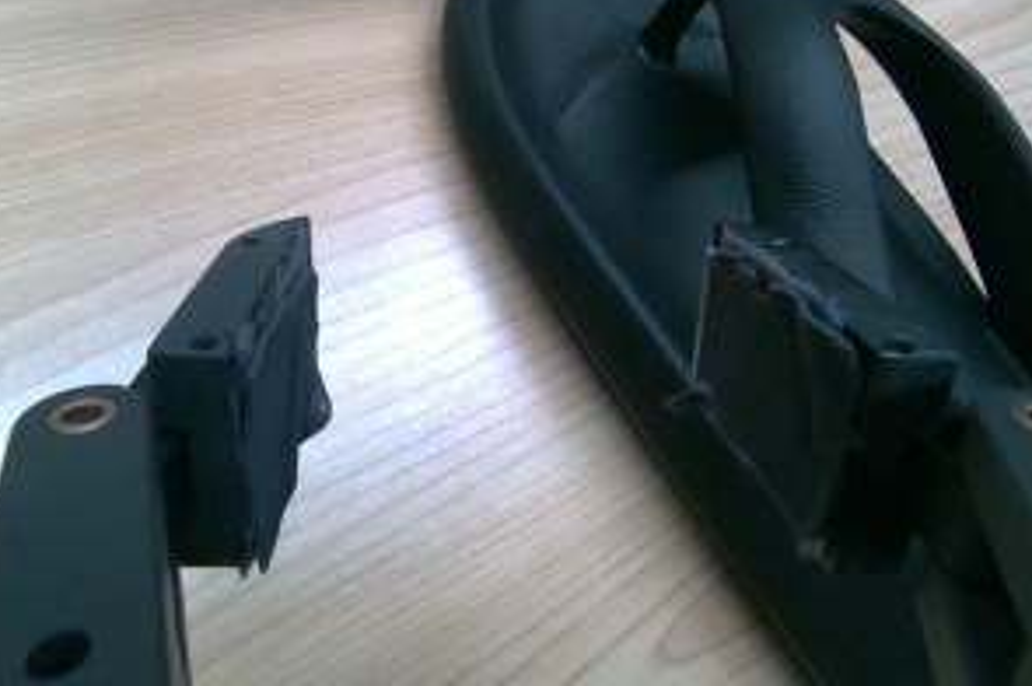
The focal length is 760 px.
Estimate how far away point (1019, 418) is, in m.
0.067
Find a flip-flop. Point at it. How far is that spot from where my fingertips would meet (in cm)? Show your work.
Where the fingertips would meet: at (501, 279), depth ≈ 11.2 cm
Flip-flop: at (659, 99), depth ≈ 21.2 cm
Forward = object depth - fingertip depth = 21.2 - 11.2 = 10.0 cm
Right of the fingertips ≈ 5.3 cm
Down from the fingertips ≈ -4.9 cm
Straight-line distance = √(forward² + right² + down²) = √(10.0² + 5.3² + (-4.9)²) = 12.3 cm
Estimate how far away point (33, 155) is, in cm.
17.1
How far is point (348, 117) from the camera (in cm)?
19.9
